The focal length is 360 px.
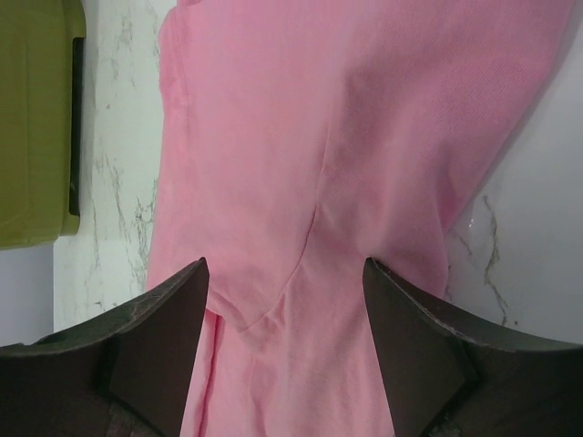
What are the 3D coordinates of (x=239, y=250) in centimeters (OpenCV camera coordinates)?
(-3.0, 1.8, 20.8)

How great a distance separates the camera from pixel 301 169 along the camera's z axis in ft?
0.56

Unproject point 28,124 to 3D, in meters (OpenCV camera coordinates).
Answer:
(-0.316, -0.115, 0.426)

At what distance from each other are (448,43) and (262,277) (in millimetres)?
136

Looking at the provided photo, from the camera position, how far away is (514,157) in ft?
0.38

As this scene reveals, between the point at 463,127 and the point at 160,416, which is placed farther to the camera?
the point at 463,127

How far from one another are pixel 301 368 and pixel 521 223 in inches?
4.50

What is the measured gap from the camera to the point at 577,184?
4.07 inches

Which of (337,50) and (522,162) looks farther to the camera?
(337,50)

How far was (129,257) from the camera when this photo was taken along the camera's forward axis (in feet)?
1.23

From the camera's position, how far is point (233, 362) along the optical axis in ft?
0.72

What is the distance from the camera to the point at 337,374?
161mm

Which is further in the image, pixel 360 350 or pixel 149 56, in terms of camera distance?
pixel 149 56

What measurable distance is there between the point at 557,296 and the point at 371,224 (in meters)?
0.07

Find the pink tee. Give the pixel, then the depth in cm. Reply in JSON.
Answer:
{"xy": [319, 137], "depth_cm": 16.2}

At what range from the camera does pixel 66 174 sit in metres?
0.48

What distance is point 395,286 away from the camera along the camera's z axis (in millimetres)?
110

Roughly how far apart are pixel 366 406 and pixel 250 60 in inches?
7.25

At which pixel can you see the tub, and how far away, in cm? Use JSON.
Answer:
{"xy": [35, 118], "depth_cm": 42.9}
